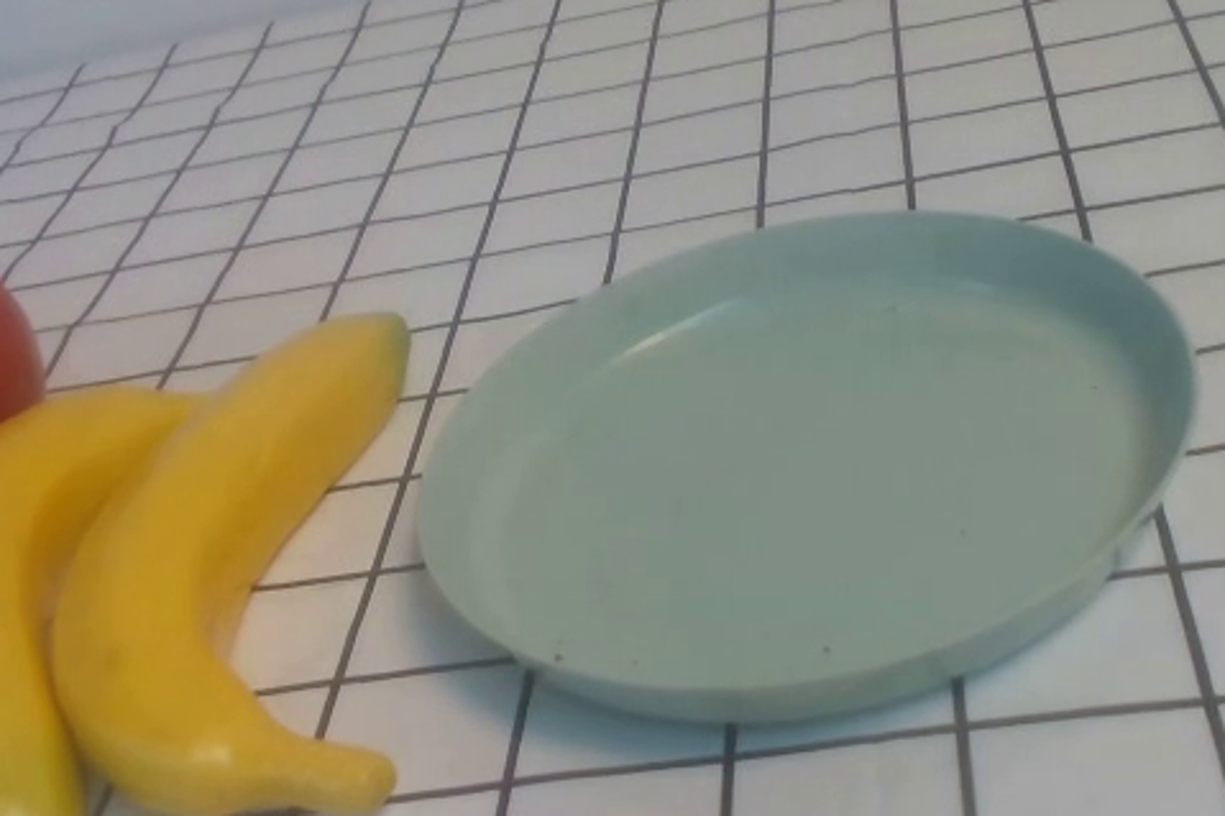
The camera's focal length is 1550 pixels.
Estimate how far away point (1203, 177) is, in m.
0.48
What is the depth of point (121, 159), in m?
0.69
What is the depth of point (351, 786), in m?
0.34
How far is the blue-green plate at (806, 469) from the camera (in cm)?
38.2
